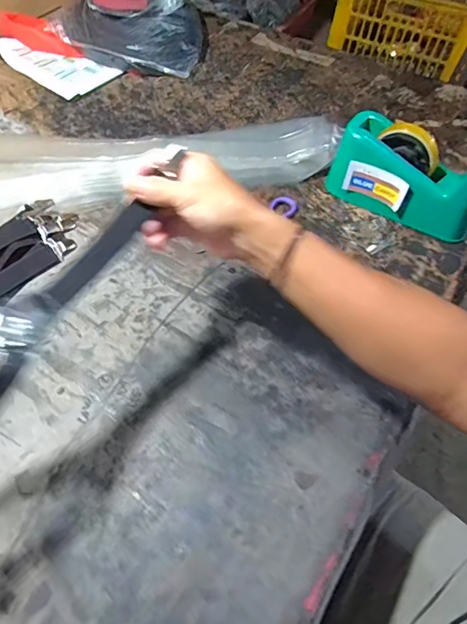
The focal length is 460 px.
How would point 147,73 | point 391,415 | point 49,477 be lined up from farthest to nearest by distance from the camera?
point 147,73 > point 391,415 > point 49,477

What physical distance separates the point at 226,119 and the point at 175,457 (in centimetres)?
55.7

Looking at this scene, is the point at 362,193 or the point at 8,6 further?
the point at 8,6

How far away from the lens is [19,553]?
0.417 meters

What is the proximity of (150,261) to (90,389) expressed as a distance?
0.184 metres

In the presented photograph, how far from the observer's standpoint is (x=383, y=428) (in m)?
0.488

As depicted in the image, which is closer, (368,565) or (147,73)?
(368,565)

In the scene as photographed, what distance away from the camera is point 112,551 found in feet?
1.380

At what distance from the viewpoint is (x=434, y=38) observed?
2.805 feet

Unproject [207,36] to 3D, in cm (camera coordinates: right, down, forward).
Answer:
(-5.4, -56.8, 90.1)

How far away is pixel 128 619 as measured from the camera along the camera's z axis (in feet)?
1.296

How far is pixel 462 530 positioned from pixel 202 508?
347mm

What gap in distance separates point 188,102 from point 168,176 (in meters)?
0.461

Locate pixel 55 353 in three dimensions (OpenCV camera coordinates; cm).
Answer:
(-20.3, 4.7, 52.0)

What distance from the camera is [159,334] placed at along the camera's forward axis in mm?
538

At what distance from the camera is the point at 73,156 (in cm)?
67.6

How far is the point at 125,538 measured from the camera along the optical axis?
42.7cm

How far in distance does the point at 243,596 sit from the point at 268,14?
1.158 metres

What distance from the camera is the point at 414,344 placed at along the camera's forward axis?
1.196ft

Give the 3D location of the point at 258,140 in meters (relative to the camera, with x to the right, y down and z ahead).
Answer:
(0.039, -0.273, 0.707)

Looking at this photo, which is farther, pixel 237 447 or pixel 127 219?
pixel 237 447

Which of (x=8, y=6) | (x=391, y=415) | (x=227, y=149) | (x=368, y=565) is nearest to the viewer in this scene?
(x=391, y=415)

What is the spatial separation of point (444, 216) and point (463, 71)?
0.417 m
